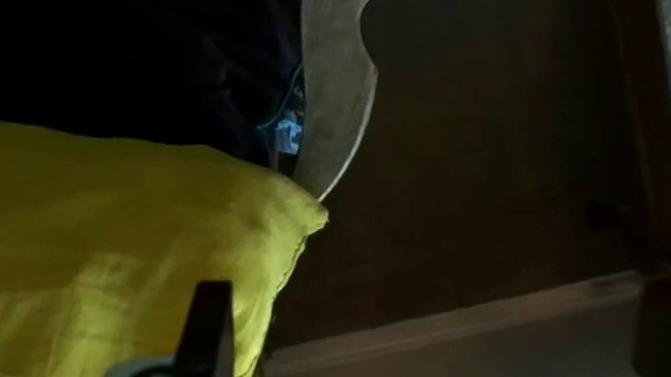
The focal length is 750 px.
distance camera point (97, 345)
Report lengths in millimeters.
455 mm
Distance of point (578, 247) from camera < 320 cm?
Yes
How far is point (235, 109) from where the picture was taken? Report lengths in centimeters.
67.9 cm
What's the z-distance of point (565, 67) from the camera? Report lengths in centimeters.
130.0 cm
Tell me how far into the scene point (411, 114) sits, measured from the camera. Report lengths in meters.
1.340 m
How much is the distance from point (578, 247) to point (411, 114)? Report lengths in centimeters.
38.1 cm
